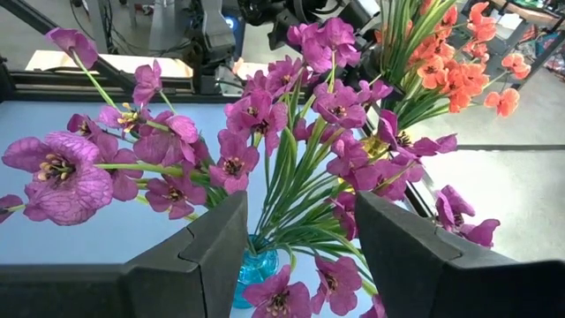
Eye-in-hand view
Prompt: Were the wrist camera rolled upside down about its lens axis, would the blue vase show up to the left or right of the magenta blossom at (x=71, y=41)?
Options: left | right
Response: left

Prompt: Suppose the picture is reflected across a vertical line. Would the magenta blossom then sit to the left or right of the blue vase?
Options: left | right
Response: right

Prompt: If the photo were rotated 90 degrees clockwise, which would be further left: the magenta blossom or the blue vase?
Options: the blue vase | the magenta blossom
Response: the blue vase

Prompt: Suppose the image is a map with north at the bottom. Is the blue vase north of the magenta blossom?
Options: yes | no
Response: yes

